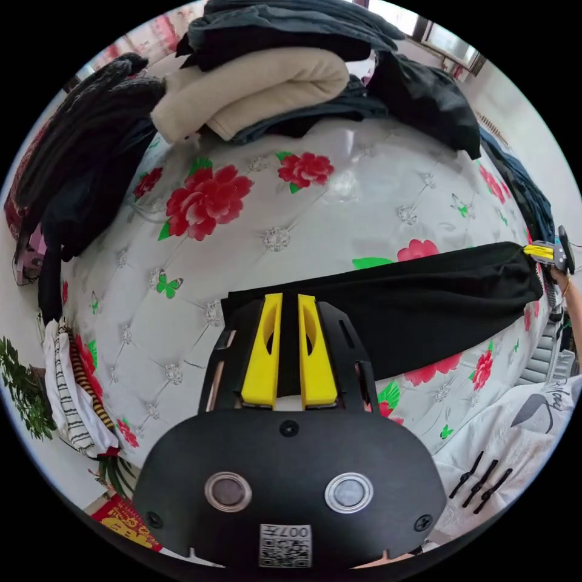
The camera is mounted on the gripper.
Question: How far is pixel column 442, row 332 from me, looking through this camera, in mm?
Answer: 179 millimetres.

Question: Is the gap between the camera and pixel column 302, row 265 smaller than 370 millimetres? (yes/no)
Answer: yes

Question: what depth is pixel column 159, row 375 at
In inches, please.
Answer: Roughly 7.4 inches.

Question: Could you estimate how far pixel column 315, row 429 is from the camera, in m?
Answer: It's roughly 0.045 metres from the lens.

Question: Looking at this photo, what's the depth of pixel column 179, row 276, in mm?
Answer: Pixel column 179, row 276 sits about 197 millimetres away.

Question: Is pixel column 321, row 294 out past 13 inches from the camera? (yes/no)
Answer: no

